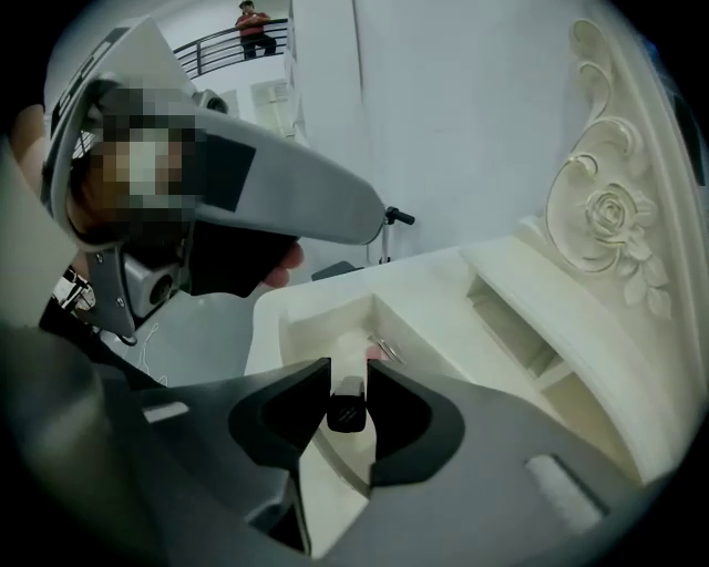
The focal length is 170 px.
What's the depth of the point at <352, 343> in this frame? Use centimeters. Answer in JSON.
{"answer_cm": 20.1}
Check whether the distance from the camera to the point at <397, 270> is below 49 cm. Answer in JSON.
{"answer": true}
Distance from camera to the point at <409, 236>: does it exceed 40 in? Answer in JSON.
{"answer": false}
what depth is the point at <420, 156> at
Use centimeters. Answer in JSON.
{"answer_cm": 37.0}
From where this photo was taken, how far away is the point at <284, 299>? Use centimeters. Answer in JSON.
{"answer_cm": 26.9}
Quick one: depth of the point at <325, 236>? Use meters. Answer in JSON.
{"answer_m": 0.071}
